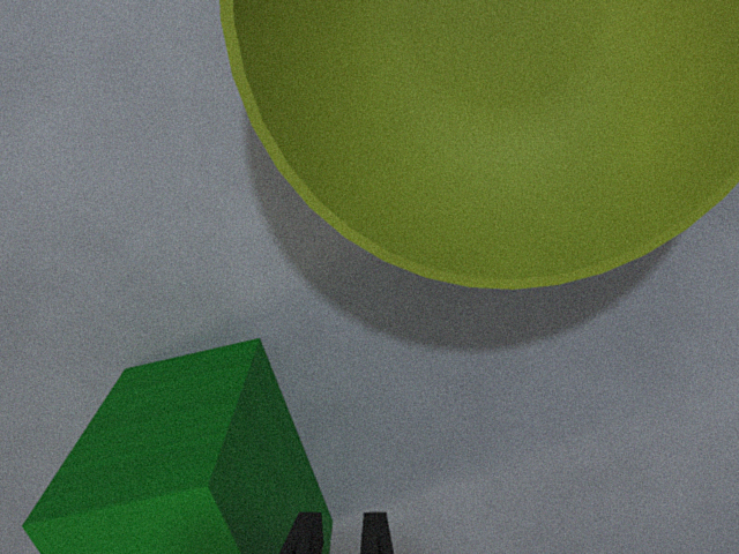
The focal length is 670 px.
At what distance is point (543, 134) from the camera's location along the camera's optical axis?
198 mm

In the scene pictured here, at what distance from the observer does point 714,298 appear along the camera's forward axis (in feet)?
0.743

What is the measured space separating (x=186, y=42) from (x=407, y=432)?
15.5 cm

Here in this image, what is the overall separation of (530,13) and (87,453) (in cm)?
18.0

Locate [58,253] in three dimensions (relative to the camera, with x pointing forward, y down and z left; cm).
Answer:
(22.7, -0.8, 10.2)

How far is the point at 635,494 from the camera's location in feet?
0.870

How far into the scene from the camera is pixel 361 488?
267 millimetres

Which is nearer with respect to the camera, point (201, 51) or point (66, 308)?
point (201, 51)

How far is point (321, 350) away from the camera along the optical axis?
0.787ft

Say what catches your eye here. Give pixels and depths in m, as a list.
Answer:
- bowl [517, 121]: 0.198 m
- block [184, 464]: 0.183 m

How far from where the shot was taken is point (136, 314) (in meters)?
0.236

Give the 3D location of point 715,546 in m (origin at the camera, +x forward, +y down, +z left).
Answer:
(0.277, 0.116, -0.148)

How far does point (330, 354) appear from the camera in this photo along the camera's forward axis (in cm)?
24.1

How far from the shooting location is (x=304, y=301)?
232mm

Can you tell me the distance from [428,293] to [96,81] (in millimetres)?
122

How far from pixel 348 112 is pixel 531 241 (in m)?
0.063
